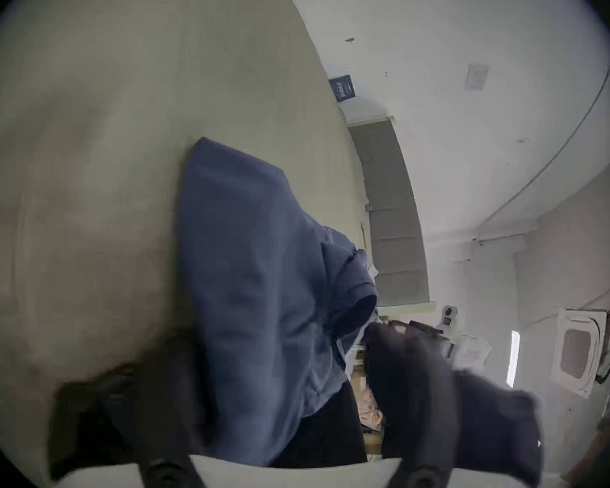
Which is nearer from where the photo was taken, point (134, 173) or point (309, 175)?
point (134, 173)

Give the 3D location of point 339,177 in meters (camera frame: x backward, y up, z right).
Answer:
(-0.513, 0.169, 0.090)

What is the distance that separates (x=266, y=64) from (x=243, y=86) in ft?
0.283

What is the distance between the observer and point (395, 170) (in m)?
1.044

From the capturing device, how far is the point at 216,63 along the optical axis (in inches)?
3.89

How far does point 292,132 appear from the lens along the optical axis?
23.0 centimetres

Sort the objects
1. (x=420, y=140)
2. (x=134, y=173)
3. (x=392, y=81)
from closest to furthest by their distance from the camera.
(x=134, y=173) < (x=392, y=81) < (x=420, y=140)

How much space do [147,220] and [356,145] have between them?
4.253ft

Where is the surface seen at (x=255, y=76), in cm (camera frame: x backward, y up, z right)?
(-15.1, 15.7, -4.5)

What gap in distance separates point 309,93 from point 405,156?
1.604 metres

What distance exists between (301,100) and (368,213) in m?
0.820

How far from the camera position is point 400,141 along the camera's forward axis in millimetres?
1418

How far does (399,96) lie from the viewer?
3.318ft

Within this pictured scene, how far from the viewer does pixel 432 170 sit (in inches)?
69.78

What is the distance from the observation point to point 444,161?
162.0 centimetres

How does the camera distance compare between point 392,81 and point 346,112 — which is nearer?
point 392,81

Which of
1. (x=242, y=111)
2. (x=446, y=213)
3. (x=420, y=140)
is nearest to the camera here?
(x=242, y=111)

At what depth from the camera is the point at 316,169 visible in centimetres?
31.2

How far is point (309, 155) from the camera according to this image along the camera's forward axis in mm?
285

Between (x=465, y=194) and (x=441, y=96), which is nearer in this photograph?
(x=441, y=96)

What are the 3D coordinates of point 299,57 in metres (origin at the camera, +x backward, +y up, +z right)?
(-0.326, 0.398, -0.008)

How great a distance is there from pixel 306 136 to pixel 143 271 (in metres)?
0.289

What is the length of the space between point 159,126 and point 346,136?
3.240 ft
